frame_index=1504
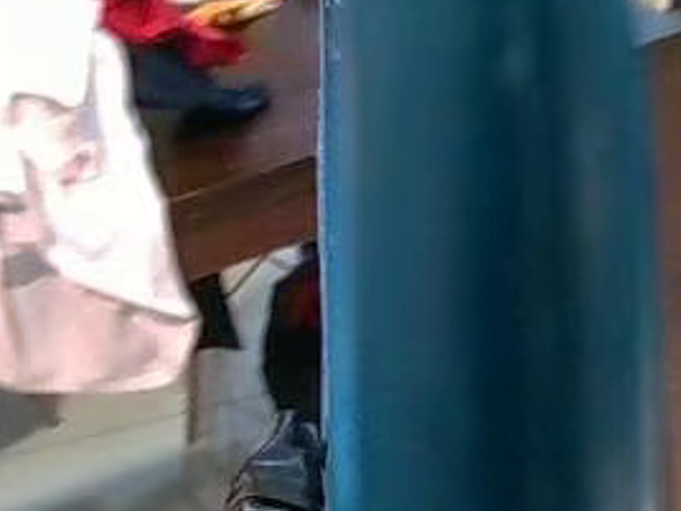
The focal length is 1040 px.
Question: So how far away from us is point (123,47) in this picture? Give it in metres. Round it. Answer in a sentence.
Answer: From the viewpoint of this photo, point (123,47) is 0.76 m away.

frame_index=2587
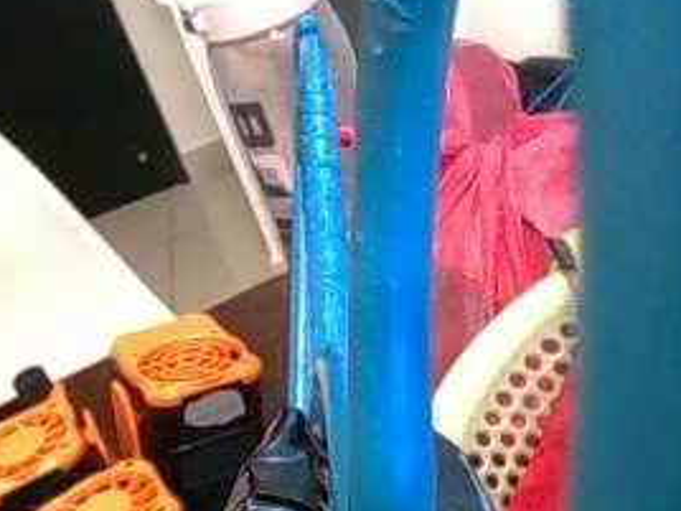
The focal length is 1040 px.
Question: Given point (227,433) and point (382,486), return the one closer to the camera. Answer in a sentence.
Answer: In the comparison between point (227,433) and point (382,486), the closer to the camera is point (382,486).

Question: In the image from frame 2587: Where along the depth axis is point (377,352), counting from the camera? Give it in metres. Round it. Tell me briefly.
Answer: In camera coordinates, point (377,352) has a depth of 0.07 m.

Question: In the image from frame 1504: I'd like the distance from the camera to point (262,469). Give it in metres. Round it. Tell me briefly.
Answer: The image puts point (262,469) at a depth of 0.10 m.

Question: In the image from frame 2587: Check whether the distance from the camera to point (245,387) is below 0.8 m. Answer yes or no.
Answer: yes

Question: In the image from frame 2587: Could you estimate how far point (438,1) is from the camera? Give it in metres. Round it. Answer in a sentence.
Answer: From where the picture was taken, point (438,1) is about 0.07 m away.

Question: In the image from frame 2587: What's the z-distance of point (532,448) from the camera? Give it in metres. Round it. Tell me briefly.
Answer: Point (532,448) has a depth from the camera of 0.38 m.

